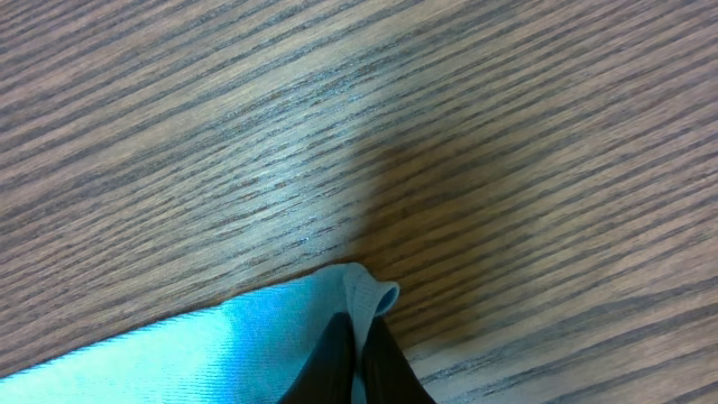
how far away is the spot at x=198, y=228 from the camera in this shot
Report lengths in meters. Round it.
0.10 m or so.
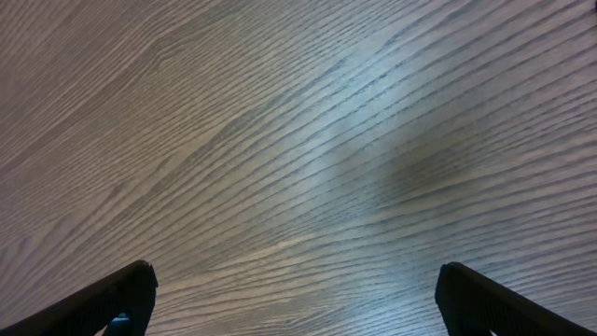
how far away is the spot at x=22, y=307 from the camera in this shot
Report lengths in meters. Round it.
0.41 m or so.
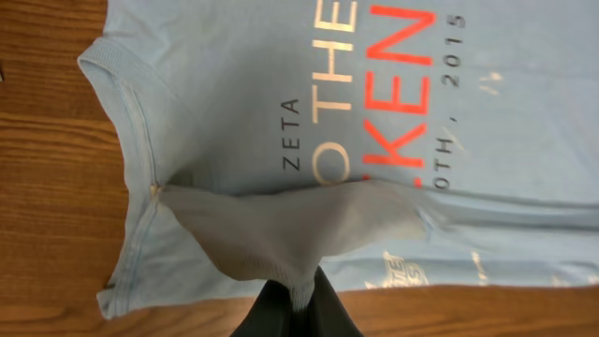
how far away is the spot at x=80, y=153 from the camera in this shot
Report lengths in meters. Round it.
0.24 m or so.
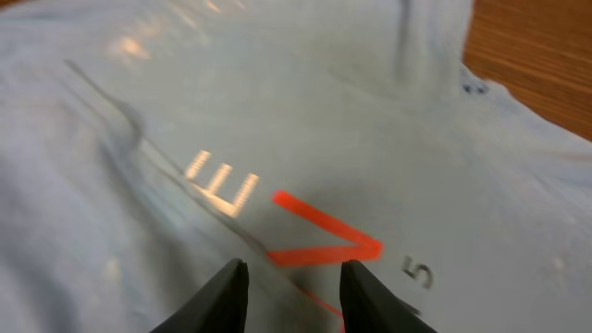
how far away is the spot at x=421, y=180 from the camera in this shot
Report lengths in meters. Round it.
0.15 m or so.
